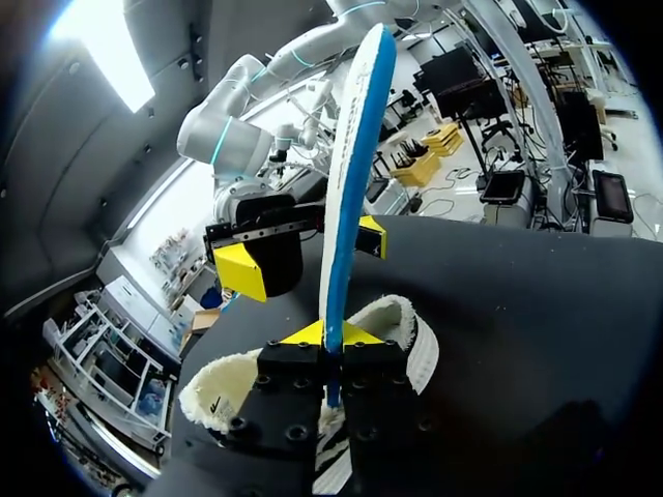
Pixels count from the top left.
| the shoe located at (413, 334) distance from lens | 135 millimeters |
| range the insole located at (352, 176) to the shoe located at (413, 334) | 119 millimeters |
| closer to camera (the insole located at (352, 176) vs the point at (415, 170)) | the insole located at (352, 176) |
